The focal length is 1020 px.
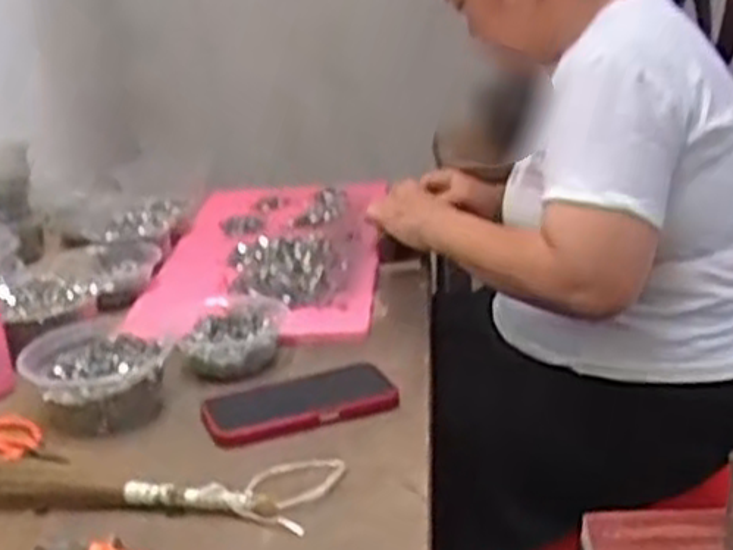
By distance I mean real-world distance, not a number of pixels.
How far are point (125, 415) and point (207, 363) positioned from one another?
111 mm

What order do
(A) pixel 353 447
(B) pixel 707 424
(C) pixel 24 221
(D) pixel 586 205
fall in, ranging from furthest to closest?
(C) pixel 24 221
(B) pixel 707 424
(D) pixel 586 205
(A) pixel 353 447

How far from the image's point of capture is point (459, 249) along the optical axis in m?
1.226

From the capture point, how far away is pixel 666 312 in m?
1.144

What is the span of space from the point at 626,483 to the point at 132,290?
65.7 cm

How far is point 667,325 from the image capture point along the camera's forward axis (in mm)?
1155

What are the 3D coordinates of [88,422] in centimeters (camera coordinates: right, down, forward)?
(-24.3, 12.9, 88.5)

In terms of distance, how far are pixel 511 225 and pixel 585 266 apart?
109mm

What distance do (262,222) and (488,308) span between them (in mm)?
343

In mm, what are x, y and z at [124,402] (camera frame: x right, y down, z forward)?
(-211, 111, 883)

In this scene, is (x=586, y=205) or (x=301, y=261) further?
(x=301, y=261)

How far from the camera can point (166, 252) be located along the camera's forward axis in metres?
1.263

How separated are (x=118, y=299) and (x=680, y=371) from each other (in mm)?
658

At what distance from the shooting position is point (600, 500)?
1.285 metres

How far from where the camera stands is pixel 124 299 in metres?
1.188

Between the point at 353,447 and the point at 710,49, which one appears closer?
the point at 353,447

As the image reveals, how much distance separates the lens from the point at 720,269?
3.776ft

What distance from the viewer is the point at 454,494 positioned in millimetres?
1299

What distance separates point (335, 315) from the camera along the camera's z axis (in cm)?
107.7

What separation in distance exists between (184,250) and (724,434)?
711 millimetres

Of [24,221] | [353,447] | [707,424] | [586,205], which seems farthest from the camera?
[24,221]

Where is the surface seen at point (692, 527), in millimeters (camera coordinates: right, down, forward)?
(244, 188, 763)

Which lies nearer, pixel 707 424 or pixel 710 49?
pixel 707 424
